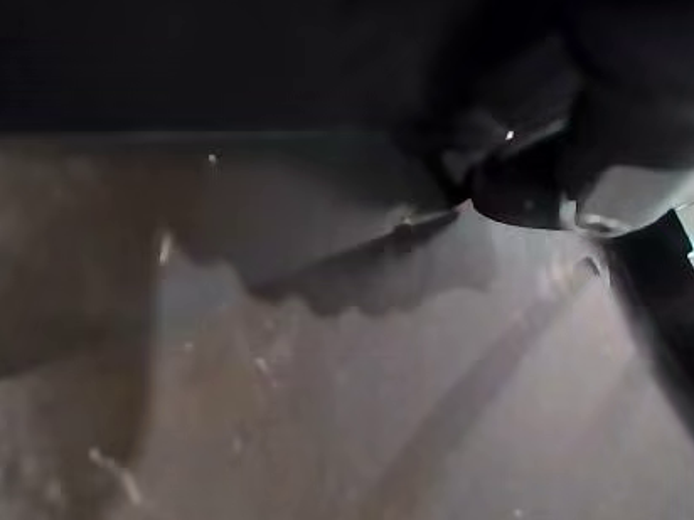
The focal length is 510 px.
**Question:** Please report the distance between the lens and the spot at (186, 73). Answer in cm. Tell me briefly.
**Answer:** Depth: 10.3 centimeters.

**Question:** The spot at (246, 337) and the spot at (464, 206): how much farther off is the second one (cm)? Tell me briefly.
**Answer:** That's about 4.2 centimeters.

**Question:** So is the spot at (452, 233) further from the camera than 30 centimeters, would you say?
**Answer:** No.

